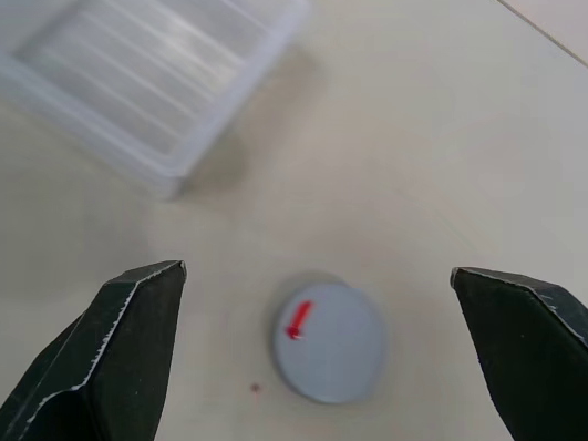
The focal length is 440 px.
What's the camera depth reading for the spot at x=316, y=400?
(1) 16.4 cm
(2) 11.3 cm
(1)
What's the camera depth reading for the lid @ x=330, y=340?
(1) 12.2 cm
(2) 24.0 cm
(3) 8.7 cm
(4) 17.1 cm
(4)
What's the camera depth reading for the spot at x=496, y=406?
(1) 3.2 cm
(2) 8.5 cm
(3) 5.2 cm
(2)
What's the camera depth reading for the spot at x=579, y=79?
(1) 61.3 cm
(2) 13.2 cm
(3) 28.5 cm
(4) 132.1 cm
(3)
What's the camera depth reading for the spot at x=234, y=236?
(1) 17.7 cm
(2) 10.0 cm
(1)
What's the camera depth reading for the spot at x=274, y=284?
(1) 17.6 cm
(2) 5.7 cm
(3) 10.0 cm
(1)
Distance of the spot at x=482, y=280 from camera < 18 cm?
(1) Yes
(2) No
(1)
